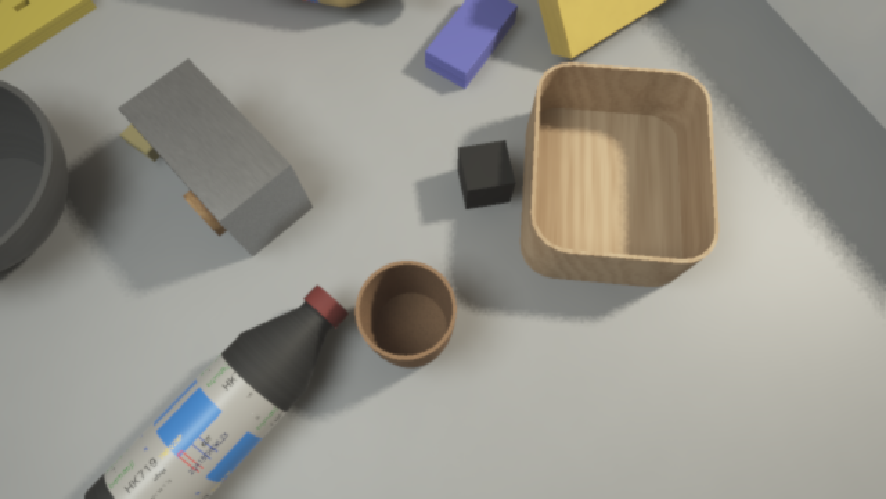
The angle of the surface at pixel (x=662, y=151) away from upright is 90 deg.
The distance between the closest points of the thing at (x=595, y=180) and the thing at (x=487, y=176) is 0.4 inches.
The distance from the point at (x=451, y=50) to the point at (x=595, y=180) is 6.1 inches.
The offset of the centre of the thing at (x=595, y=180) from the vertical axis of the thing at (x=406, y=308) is 7.2 inches.
